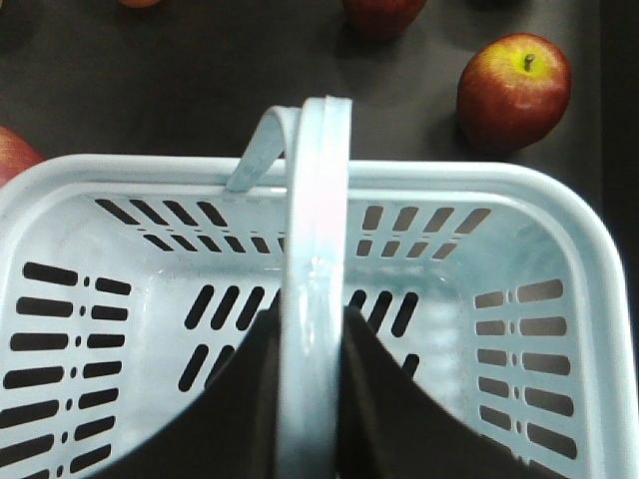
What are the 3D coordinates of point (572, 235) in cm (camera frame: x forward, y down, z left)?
(21.6, 0.6, -11.5)

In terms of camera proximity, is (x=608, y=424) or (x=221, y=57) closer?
(x=608, y=424)

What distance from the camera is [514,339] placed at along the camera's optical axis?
0.883ft

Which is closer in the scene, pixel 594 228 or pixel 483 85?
pixel 594 228

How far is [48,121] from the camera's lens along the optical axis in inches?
16.61

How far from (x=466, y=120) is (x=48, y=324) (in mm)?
298

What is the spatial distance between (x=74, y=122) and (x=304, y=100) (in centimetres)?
19.6

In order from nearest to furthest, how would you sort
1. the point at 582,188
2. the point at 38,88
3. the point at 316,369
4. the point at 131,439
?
the point at 316,369 < the point at 131,439 < the point at 582,188 < the point at 38,88

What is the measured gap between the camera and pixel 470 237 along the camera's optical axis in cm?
27.0

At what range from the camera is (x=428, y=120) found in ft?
1.327

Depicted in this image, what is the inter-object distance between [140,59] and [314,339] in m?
0.405

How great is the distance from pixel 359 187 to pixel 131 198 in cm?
11.2

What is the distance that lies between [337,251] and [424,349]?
249 millimetres

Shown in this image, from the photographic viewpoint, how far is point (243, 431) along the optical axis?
6.8 centimetres

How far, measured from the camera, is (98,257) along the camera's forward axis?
0.959 ft

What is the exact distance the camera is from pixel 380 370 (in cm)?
8.6

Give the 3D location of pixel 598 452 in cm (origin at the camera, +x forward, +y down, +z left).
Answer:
(19.5, 9.1, -11.5)

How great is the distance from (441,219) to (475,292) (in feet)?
0.284

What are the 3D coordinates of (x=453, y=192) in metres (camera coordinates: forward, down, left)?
(0.223, -0.013, -0.066)

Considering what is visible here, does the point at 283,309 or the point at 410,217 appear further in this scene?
the point at 410,217

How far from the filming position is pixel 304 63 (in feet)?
1.401

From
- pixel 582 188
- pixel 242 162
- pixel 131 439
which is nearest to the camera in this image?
pixel 242 162

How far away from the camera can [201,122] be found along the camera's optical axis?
41.4 centimetres
